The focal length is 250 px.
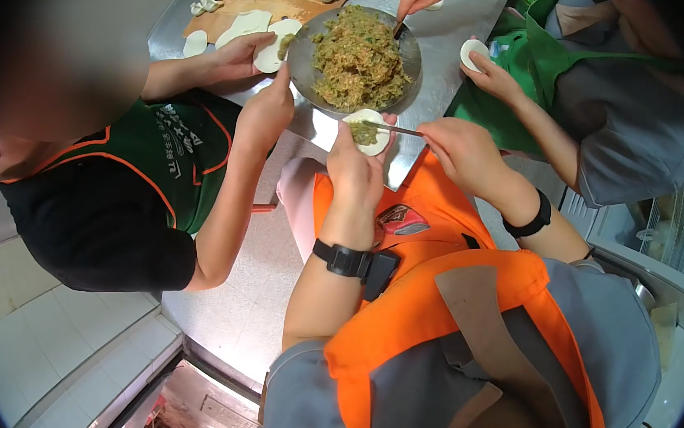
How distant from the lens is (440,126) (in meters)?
0.276

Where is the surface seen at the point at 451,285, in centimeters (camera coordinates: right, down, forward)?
(10.3, 6.6, 21.5)

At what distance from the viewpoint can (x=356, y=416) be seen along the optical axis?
0.150 metres

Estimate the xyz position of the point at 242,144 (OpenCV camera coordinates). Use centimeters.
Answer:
(-13.5, -9.7, 32.1)

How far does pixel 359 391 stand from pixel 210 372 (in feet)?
5.551

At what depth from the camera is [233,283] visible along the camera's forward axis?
1155mm

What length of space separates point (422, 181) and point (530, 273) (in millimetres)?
342

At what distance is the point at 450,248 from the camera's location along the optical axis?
381 millimetres

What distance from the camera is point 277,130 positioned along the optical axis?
338mm

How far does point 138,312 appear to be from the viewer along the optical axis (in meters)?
1.073

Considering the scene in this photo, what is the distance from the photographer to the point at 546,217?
24.8cm

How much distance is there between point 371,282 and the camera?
12.45 inches

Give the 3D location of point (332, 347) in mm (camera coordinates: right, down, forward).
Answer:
(-9, 131, 224)

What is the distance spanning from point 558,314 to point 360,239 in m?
0.243

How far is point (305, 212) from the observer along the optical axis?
1.776 ft

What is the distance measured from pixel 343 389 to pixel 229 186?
0.964 ft

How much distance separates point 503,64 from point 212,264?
0.707 meters

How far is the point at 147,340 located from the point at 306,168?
1401mm
